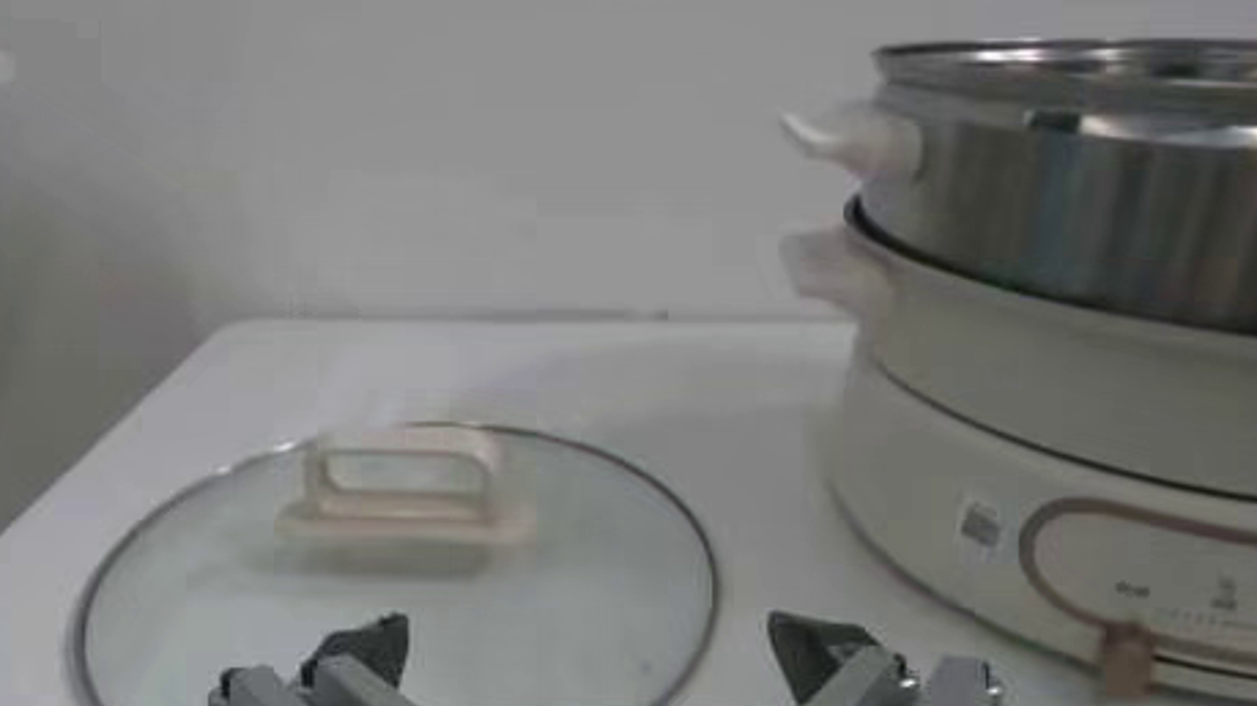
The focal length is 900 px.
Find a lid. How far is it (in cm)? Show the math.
Pixel: (491, 532)
Edge pixels: (72, 650), (701, 532)
Span in pixels = sqrt((701 - 72)**2 + (650 - 532)**2) = 640 px
Real span ~ 28.3 cm
Distance = focal length * real span / span in pixels = 900 * 28.3 / 640 = 39.8 cm
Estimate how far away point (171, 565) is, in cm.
42.2
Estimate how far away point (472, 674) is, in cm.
35.5
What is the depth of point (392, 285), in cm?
73.1
